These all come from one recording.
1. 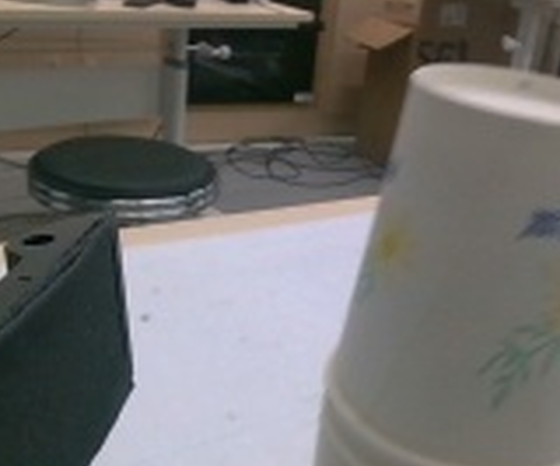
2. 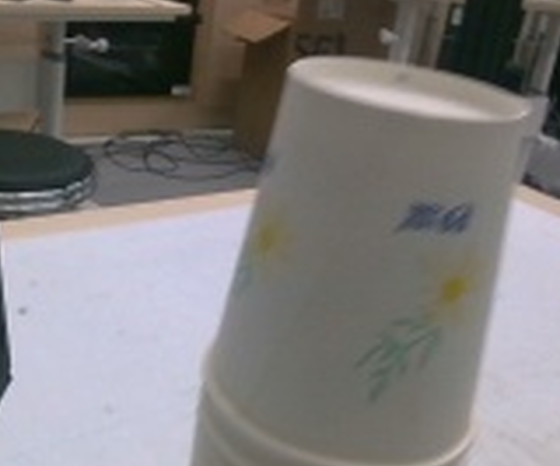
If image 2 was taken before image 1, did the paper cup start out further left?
yes
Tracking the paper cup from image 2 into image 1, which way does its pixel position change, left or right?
right
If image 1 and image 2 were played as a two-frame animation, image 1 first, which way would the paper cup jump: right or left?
left
